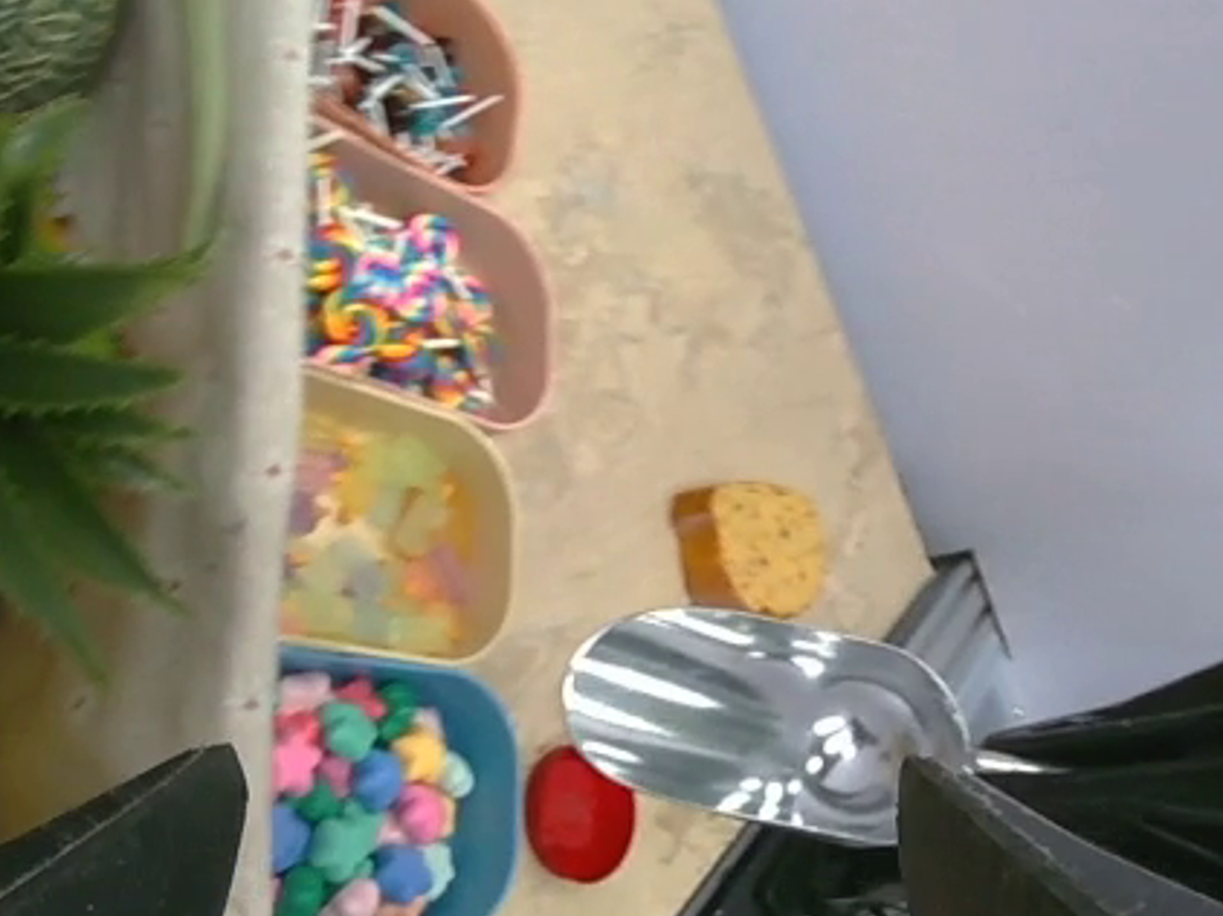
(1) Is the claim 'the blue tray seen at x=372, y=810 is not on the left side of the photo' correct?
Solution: no
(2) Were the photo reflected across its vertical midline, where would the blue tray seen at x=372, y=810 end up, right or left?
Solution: right
